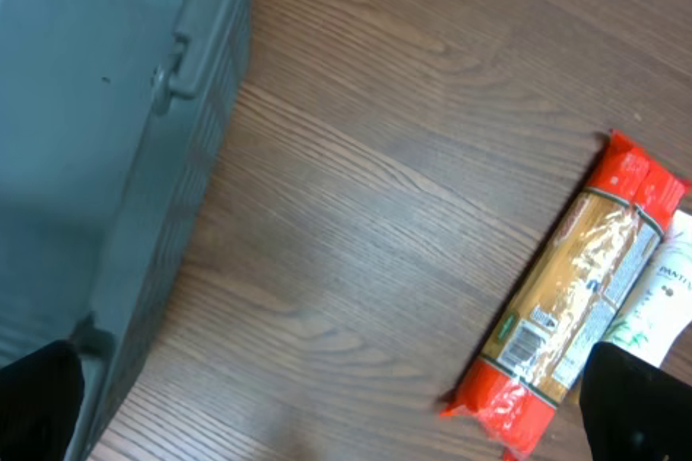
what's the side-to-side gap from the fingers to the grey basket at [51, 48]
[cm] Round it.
Close to 24 centimeters to the left.
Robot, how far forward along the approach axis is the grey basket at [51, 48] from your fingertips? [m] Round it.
Something like 0.36 meters.
